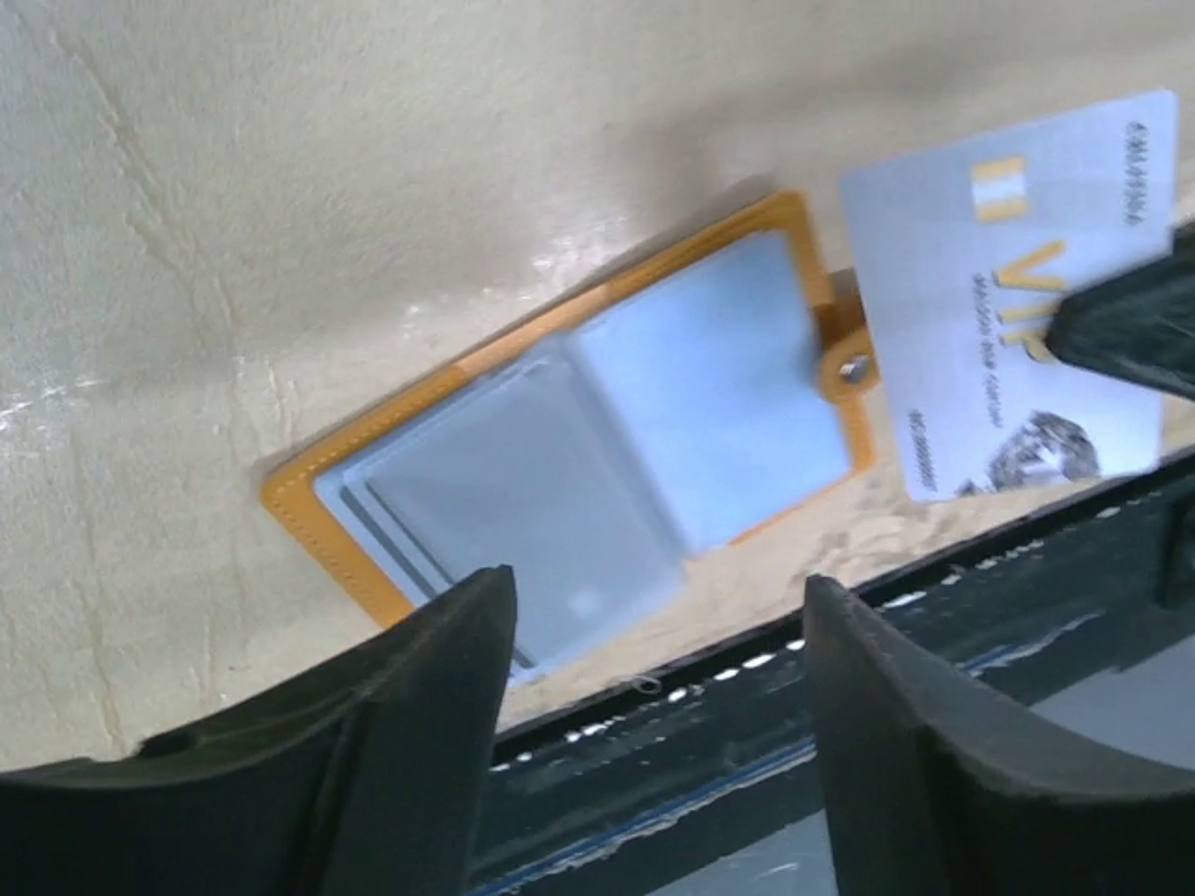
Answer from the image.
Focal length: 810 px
Left/right direction to push the card holder seen at (635, 428) to the white credit card: right.
toward the white credit card, the camera-relative depth direction for the card holder seen at (635, 428): closer
the on-screen vertical direction for getting the white credit card to the card holder seen at (635, 428) is down
